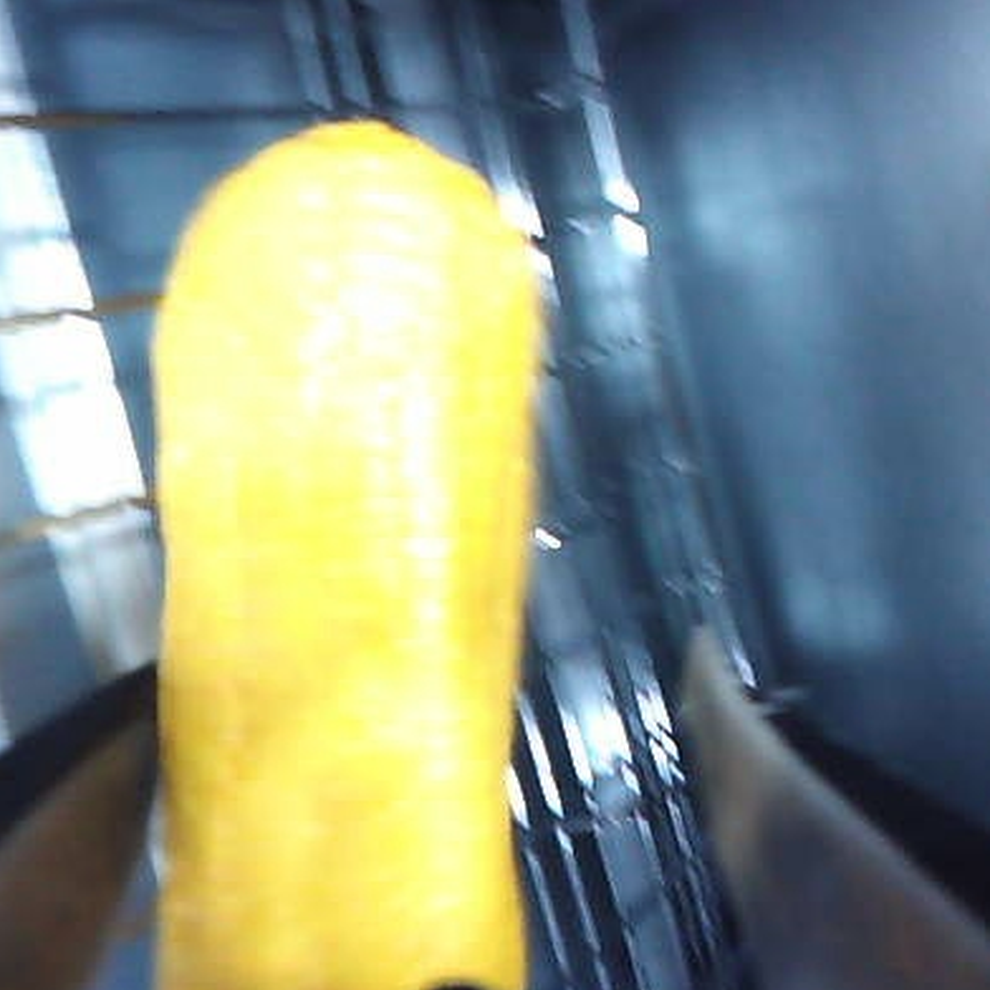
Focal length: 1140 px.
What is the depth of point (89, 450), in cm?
19.9
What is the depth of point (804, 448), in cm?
28.3
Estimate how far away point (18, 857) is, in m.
0.092
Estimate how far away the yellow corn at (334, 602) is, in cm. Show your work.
Physical span ≈ 3.7 cm
Edge pixels: (162, 602), (524, 602)
Span in the image = 524 - 162 = 362 px
Depth = focal length · physical span / span in the image = 1140 · 3.7 / 362 = 11.7 cm
